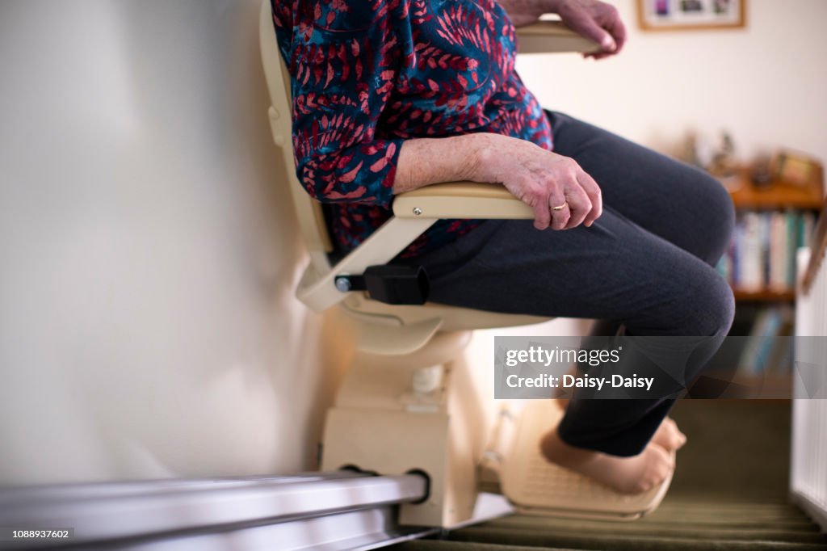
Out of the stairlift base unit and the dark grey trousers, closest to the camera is the dark grey trousers.
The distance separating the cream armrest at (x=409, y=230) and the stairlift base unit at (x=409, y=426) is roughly 1.5 feet.
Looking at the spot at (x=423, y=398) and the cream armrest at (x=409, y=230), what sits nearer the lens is the cream armrest at (x=409, y=230).
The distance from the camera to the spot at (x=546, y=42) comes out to 6.4 feet.
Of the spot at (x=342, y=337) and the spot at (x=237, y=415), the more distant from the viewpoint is the spot at (x=342, y=337).
